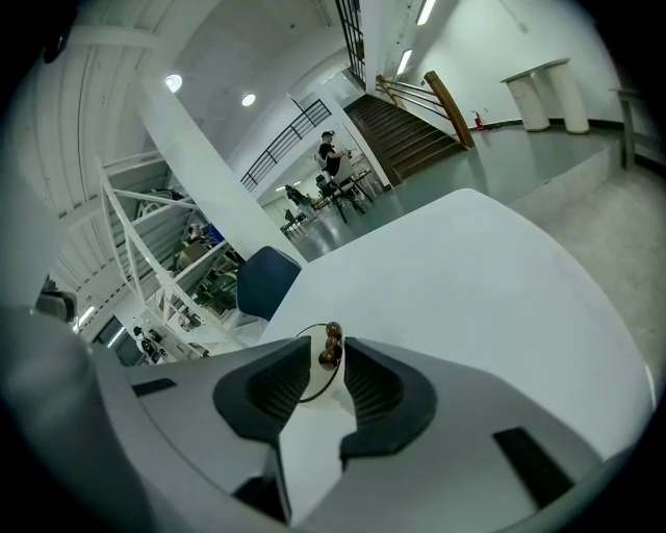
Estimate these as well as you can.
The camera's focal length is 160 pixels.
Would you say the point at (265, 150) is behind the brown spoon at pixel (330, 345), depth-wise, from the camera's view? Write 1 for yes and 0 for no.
1
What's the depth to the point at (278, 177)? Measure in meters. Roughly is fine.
5.86
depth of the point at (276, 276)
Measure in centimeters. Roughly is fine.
84
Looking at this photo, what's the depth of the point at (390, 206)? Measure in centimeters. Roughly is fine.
177
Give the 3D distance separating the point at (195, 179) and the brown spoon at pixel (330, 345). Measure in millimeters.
1276
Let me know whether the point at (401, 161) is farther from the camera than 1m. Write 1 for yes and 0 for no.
1
